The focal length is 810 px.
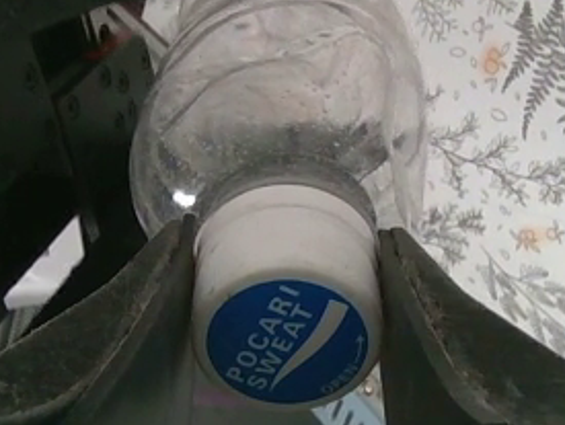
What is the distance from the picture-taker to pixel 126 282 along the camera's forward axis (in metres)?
0.111

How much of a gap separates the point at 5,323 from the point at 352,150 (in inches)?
4.21

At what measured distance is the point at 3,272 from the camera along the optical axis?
203 mm

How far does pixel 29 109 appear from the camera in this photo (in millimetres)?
198

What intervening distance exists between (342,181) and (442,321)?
5.0 cm

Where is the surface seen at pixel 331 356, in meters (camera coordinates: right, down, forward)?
(0.008, 0.022, 0.126)

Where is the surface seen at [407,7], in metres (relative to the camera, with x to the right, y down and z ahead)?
(0.075, -0.122, 0.471)

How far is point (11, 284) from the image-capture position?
0.205 m

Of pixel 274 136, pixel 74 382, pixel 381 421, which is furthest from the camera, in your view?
pixel 381 421

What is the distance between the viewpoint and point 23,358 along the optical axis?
86mm

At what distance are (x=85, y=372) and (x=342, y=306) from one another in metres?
0.049

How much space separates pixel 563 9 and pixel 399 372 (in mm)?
327

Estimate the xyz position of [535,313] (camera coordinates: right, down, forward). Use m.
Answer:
(0.130, 0.051, 0.419)

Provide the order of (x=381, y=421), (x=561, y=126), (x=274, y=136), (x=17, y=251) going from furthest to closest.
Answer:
(x=381, y=421), (x=561, y=126), (x=17, y=251), (x=274, y=136)

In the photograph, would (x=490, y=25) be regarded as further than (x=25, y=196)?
Yes

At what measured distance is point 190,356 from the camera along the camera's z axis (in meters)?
0.125

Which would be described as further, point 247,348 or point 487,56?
point 487,56

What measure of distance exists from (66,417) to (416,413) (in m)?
0.051

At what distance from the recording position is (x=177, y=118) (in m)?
0.171

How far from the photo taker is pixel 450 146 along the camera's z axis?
45.3 centimetres

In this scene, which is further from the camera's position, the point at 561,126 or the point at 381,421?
the point at 381,421

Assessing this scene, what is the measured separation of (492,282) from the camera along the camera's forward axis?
438 millimetres

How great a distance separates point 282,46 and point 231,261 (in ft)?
0.214
